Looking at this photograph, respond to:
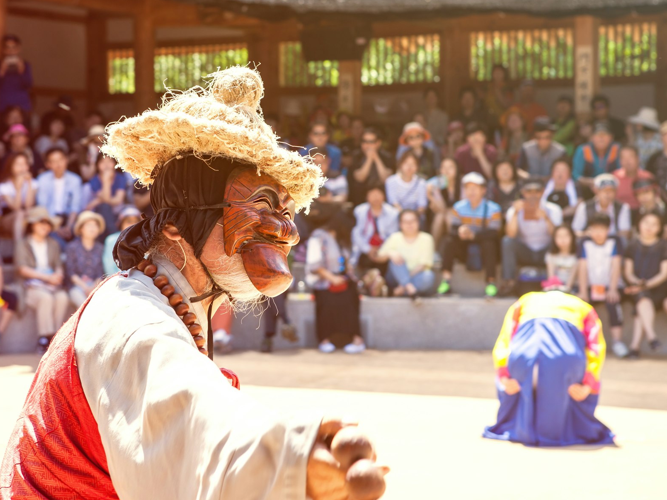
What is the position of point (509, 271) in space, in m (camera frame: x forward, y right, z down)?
(8.56, 1.68, 0.20)

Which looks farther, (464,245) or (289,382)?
(464,245)

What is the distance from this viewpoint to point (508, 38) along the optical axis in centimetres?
1246

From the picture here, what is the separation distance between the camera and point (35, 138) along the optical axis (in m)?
10.1

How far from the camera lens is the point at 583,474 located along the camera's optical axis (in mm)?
4305

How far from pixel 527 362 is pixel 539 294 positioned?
497 millimetres

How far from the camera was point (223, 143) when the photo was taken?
1444 mm

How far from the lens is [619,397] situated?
20.4ft

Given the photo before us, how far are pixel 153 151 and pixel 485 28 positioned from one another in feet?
38.2

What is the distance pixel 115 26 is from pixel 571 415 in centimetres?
1063

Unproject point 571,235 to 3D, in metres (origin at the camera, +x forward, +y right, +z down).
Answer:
(8.23, 2.19, -0.13)

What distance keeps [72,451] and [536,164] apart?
8.53 meters

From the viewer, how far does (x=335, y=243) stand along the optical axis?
8.46 metres

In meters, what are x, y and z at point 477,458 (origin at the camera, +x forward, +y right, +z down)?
(4.62, 0.74, 1.07)

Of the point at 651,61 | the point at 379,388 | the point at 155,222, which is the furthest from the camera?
the point at 651,61

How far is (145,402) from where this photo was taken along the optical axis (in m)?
1.08

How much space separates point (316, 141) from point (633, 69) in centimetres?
491

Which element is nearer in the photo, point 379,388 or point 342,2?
point 379,388

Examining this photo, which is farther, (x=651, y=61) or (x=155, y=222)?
(x=651, y=61)

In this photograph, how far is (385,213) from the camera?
28.8 feet

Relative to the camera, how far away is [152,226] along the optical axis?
152 centimetres

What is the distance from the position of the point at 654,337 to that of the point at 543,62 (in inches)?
216

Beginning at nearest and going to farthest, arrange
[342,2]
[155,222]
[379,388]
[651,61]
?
1. [155,222]
2. [379,388]
3. [342,2]
4. [651,61]
